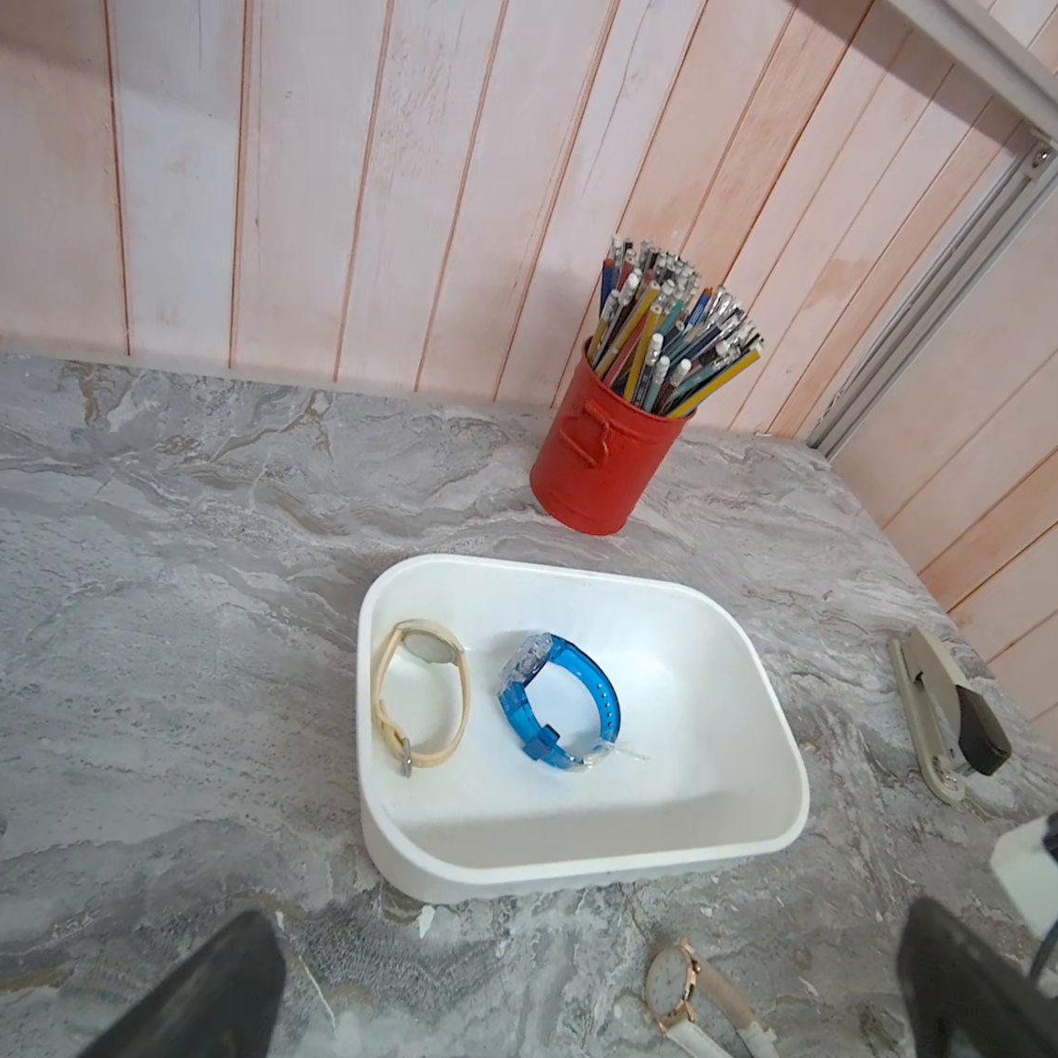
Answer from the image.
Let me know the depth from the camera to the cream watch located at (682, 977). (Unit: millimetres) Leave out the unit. 298
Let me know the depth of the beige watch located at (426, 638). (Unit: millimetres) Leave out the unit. 354
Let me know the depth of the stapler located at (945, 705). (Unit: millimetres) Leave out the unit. 513
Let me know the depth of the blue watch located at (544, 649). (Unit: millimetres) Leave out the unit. 364
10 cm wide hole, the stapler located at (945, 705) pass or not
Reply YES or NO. YES
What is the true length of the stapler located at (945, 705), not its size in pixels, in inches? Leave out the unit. 5.0
